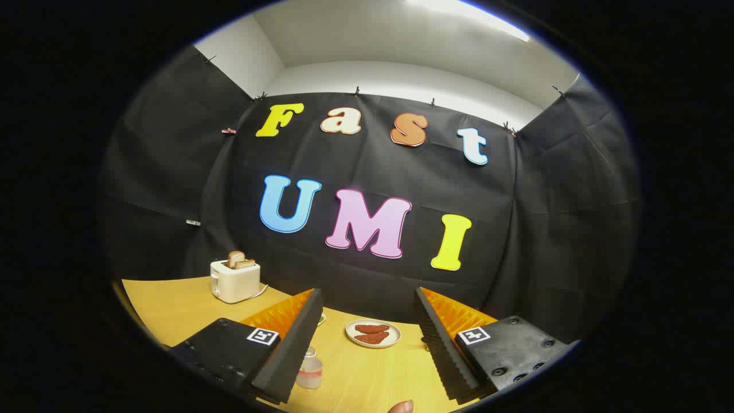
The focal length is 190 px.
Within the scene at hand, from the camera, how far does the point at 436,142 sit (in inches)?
34.38

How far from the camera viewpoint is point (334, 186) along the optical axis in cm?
85.0

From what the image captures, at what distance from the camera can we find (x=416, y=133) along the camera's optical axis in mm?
889

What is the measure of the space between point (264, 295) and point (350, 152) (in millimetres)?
886

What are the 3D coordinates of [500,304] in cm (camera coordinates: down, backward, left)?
(50.9, -65.7, -62.6)

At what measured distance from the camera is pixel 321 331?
1.600 ft

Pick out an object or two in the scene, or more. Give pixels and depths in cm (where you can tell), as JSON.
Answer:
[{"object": "bottle", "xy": [311, 370]}, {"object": "yellow table", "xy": [378, 373]}, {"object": "white toaster", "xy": [234, 281], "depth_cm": 49.4}, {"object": "white plate", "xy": [354, 334], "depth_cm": 48.7}]

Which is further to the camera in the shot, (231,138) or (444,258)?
(231,138)

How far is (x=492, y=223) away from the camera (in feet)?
2.573

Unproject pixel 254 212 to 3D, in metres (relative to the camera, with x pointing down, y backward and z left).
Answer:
(-0.008, -0.853, 0.620)

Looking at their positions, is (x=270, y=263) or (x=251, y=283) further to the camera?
(x=270, y=263)

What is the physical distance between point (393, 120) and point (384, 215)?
0.610m

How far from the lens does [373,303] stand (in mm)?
745

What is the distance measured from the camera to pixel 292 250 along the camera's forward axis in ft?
2.636

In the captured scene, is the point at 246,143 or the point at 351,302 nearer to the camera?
the point at 351,302

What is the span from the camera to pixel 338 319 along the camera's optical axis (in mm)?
587

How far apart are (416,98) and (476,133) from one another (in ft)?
1.520

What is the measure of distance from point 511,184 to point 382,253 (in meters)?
0.808
